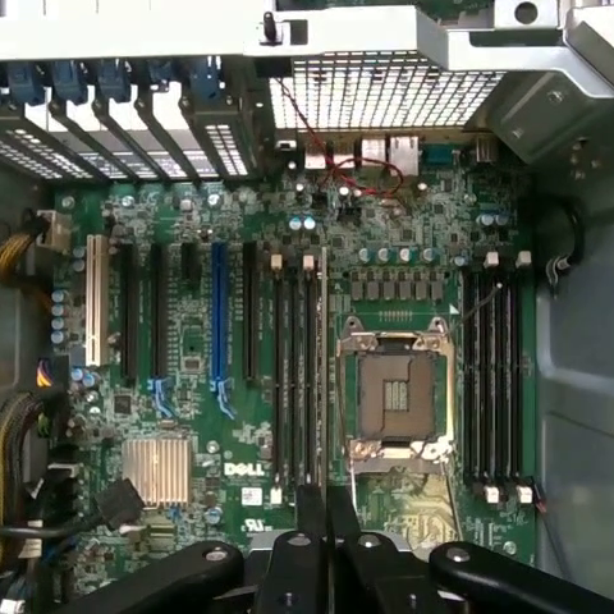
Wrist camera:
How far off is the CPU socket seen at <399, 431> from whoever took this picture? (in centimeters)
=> 33.0
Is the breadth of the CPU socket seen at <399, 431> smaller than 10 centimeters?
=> Yes.
